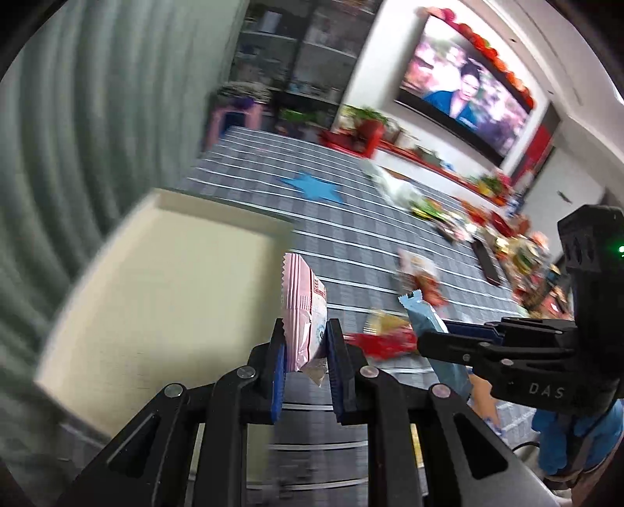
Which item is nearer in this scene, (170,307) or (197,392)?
(197,392)

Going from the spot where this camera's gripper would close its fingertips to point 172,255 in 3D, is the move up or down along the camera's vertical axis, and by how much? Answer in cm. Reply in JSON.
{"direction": "up", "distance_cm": 4.7}

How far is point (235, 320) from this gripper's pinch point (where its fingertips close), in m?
0.121

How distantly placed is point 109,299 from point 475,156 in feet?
10.575

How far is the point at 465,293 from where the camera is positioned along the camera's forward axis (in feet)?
1.258

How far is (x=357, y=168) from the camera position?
597mm

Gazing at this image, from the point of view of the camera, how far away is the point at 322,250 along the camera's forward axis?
13.25 inches

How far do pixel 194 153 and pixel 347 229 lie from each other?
125.2 cm

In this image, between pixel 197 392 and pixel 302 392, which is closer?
pixel 197 392

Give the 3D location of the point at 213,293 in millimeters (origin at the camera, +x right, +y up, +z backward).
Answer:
(-98, -29, -240)

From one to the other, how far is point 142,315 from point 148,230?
12.4 centimetres

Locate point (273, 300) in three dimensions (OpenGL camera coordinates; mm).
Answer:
(-36, -37, -258)

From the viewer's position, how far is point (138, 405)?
0.139 m

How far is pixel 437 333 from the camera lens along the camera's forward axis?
5.52 inches

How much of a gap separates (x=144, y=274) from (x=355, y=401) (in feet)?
0.819

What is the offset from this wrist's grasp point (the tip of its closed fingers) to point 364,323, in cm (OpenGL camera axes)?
(7.0, -3.4, -14.5)

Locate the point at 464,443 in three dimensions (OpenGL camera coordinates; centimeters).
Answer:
(4.5, -5.1, -4.3)

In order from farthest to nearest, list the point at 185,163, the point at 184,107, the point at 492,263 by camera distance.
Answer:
the point at 185,163 → the point at 184,107 → the point at 492,263

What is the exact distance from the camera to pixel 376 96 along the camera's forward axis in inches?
65.77

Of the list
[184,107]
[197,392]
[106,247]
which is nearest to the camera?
[197,392]

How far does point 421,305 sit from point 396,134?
229.1 cm

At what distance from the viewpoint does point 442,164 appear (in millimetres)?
2104

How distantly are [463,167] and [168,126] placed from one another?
2.901 m

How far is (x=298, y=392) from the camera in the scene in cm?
20.0

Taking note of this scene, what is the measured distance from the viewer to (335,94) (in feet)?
4.948

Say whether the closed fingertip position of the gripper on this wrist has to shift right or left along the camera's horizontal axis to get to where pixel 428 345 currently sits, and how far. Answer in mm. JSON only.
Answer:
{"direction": "right", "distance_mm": 85}

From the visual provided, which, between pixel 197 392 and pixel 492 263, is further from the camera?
pixel 492 263
